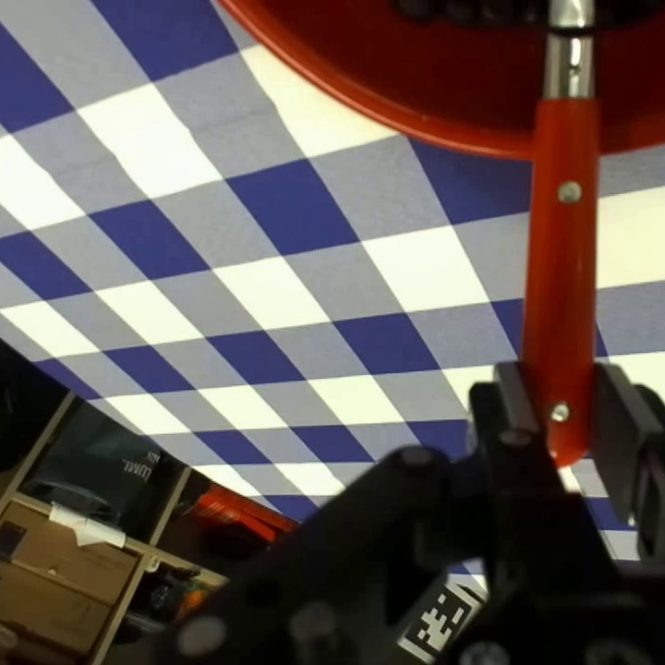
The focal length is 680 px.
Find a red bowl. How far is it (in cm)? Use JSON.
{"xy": [441, 79], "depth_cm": 17.8}
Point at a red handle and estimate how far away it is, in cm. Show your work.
Position in the image: (561, 266)
Edges: (527, 280), (594, 283)
Span in pixels = √((594 - 527)² + (283 - 280)²) = 67 px
Real span ≈ 1.5 cm
Depth = focal length · real span / span in pixels = 680 · 1.5 / 67 = 15.2 cm
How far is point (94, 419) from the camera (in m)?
1.65
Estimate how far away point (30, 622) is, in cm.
150.2
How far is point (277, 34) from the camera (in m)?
0.17
